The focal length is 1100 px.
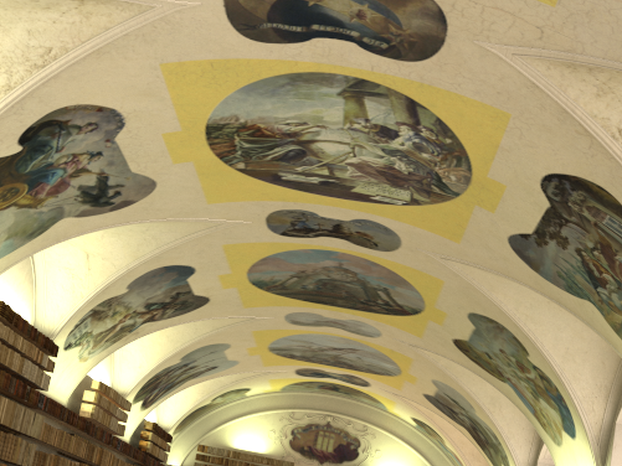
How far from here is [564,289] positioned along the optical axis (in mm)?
17128

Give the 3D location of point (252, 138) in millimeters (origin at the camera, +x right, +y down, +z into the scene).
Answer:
(-842, -1348, 15905)

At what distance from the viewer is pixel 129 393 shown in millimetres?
28897

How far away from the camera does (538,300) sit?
19568mm

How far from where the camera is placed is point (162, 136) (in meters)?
15.6

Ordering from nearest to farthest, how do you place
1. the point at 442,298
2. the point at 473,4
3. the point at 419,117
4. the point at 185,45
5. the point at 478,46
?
the point at 473,4
the point at 478,46
the point at 185,45
the point at 419,117
the point at 442,298

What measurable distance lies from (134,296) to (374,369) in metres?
11.2

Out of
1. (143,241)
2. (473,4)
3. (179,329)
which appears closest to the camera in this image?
(473,4)

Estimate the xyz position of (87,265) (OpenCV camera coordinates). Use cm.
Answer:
(-427, 62, 2082)

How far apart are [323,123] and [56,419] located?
10369 mm

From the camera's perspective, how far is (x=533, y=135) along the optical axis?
1340 cm

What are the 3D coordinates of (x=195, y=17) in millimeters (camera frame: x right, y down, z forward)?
(-1296, -2390, 12480)

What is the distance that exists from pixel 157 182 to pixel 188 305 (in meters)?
7.87

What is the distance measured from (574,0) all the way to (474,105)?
9.78 feet

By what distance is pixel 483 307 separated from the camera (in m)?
20.8

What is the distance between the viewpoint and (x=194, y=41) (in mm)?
13014

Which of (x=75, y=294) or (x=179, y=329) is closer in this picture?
(x=75, y=294)

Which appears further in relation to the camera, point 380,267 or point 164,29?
point 380,267

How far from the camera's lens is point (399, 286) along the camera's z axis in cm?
2233

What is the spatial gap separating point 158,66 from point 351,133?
10.1 feet

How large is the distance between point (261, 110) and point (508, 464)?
17.1 m

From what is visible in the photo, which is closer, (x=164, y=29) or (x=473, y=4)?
(x=473, y=4)

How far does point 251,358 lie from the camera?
32.2 m
